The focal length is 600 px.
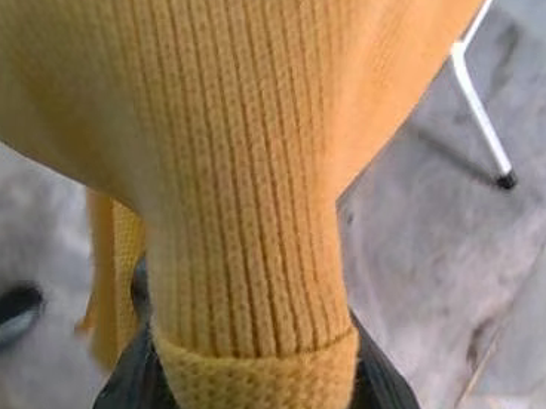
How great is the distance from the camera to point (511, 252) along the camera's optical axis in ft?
3.299

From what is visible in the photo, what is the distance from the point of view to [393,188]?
40.90 inches

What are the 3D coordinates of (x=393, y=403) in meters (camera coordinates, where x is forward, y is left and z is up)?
(0.068, -0.014, -0.023)

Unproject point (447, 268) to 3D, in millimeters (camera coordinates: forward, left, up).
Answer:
(981, -279, -105)

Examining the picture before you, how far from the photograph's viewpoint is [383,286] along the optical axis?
0.958 m

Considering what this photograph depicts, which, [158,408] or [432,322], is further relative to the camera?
[432,322]

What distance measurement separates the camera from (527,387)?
90.9 centimetres

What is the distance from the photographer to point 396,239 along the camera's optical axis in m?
0.997

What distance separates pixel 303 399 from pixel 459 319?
948 millimetres

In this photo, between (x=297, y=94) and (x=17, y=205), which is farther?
(x=17, y=205)

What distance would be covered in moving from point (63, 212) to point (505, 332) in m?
0.727

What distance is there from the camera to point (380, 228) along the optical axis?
3.292 ft

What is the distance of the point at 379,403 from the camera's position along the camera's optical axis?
67mm

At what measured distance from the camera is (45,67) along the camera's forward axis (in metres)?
0.065

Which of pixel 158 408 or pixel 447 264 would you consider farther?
pixel 447 264

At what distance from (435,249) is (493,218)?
0.394 ft

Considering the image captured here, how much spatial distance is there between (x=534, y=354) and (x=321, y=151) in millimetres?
987

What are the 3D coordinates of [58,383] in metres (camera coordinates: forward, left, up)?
(0.849, 0.318, -0.265)

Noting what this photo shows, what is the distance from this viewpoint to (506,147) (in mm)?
1096

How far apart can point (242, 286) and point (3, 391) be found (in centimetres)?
91.6
